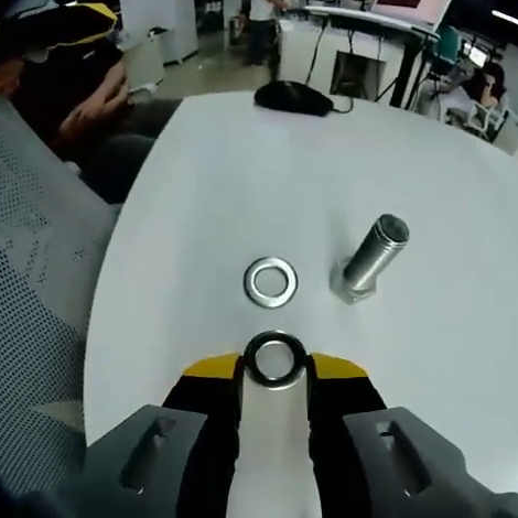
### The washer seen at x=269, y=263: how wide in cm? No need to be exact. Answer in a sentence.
To grasp the washer seen at x=269, y=263, the gripper must open about 4 centimeters.

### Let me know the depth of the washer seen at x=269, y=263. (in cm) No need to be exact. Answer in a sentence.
In camera coordinates, the washer seen at x=269, y=263 has a depth of 16 centimeters.

